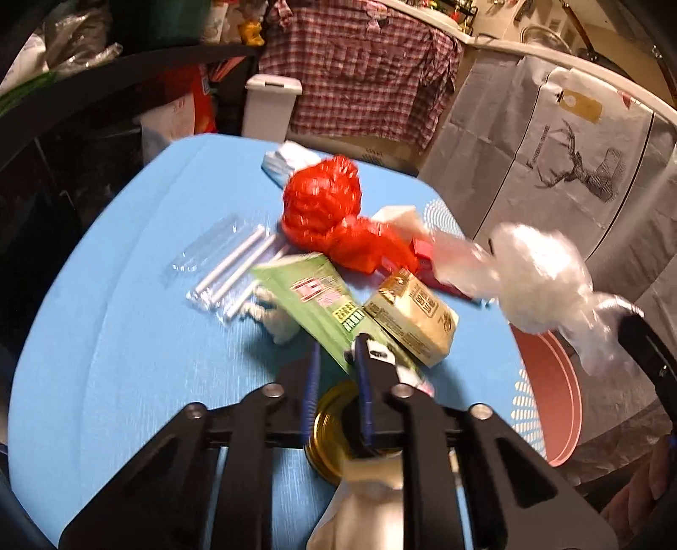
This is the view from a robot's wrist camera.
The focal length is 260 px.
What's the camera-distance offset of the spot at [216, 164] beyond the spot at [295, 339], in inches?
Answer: 4.4 in
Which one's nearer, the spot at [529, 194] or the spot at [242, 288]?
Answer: the spot at [242, 288]
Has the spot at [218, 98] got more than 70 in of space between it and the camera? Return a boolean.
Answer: false
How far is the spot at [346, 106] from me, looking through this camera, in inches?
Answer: 36.3 in
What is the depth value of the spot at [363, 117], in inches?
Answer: 38.0 in
